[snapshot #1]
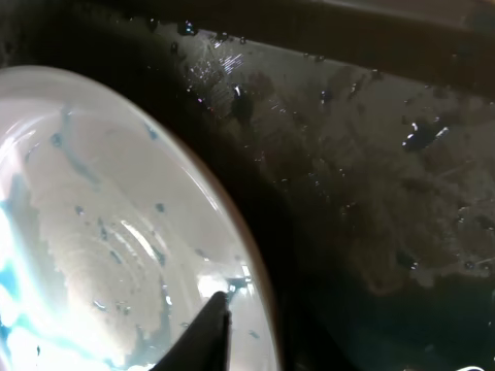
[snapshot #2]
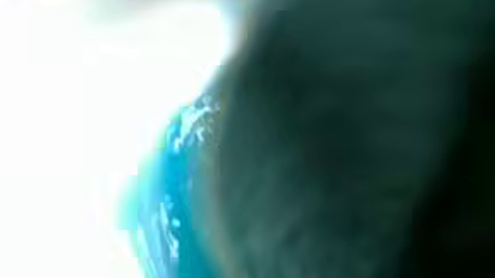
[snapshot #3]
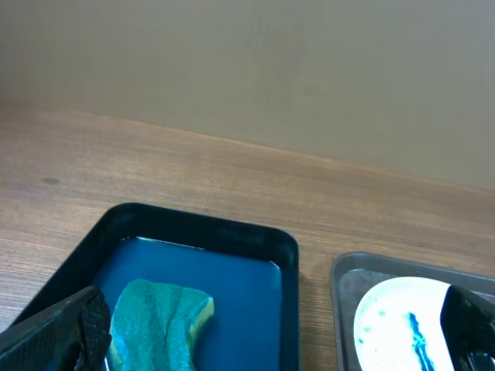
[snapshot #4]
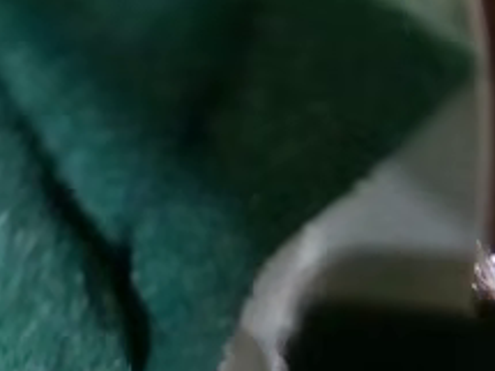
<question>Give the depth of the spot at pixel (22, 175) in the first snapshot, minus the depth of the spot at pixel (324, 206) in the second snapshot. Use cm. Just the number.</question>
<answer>4.0</answer>
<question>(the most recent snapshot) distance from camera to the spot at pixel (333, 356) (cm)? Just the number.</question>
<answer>10.6</answer>
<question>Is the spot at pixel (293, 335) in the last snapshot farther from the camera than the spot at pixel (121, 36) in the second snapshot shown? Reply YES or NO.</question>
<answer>YES</answer>
